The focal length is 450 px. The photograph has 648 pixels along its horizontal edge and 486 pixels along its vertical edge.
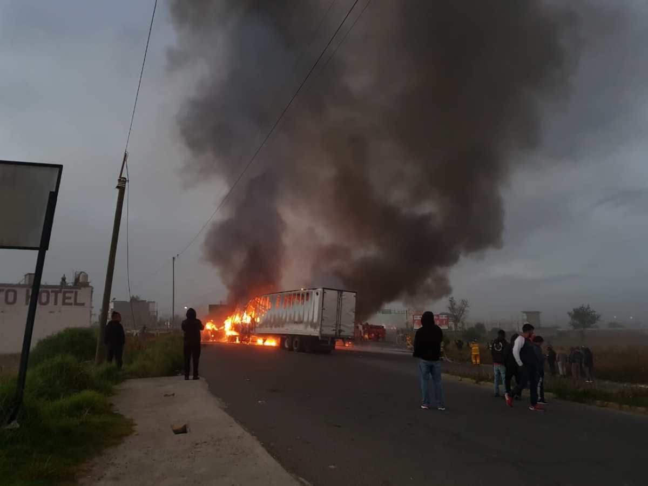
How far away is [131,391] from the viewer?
7.61 m

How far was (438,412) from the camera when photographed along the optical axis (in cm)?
625

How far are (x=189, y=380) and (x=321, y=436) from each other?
4700 mm

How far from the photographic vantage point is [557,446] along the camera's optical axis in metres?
4.73

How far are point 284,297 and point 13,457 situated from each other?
761 inches

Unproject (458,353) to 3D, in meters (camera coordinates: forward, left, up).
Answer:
(23.95, -7.20, -5.93)

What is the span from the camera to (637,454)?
4.58m

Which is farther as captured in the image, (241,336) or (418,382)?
(241,336)

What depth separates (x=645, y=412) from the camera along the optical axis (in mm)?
7168

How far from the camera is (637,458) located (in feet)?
14.6

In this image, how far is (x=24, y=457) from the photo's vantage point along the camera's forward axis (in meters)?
3.52

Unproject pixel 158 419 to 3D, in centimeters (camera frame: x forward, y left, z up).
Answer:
(542, 200, -214)

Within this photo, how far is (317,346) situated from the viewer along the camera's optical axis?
19938 mm

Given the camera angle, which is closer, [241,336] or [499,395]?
[499,395]

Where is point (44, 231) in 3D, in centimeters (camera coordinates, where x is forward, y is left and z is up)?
(463, 289, 11)

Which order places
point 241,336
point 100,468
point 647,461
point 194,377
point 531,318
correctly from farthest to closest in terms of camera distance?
1. point 531,318
2. point 241,336
3. point 194,377
4. point 647,461
5. point 100,468

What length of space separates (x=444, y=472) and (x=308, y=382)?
5.66 m

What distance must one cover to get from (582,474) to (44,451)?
15.0ft

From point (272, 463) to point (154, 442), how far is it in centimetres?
140

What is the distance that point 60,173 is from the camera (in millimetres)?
4758

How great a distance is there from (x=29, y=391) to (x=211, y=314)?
30.5 metres

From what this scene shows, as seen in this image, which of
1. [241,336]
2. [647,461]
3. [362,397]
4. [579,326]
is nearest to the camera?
[647,461]

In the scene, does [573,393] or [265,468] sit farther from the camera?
[573,393]
